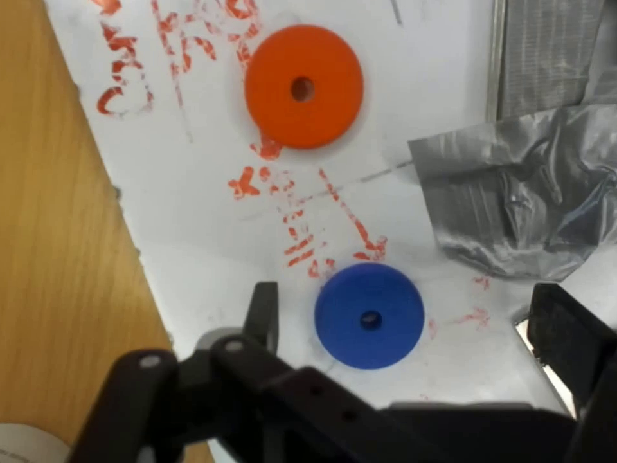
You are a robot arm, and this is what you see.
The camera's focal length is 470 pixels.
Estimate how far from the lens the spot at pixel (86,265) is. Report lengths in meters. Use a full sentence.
The distance between the lens and the spot at pixel (86,265) is 0.174 m.

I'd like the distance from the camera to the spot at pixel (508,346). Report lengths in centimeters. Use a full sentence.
From the viewpoint of this photo, the spot at pixel (508,346) is 17.3 cm away.

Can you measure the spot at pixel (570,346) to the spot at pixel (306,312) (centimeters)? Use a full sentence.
Taking depth into account, the spot at pixel (570,346) and the spot at pixel (306,312) are 8.5 cm apart.

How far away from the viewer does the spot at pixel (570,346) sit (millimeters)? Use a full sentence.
The camera is separated from the spot at pixel (570,346) by 134 mm.

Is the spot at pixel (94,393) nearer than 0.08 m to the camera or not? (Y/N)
N

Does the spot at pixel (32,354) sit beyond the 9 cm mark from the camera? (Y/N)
Y

